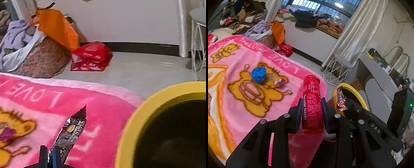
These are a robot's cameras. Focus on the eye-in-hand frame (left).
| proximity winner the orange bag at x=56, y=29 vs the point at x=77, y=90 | The point at x=77, y=90 |
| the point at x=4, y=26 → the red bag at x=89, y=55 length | 0.9 m |
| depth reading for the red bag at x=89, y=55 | 1.5 m |
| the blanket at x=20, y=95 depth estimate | 0.4 m |
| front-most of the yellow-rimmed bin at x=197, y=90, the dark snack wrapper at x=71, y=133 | The dark snack wrapper |
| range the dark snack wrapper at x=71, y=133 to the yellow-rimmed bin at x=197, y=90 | 0.2 m |
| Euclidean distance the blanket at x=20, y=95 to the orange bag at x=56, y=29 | 1.2 m |
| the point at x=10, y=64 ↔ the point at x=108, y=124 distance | 1.3 m |
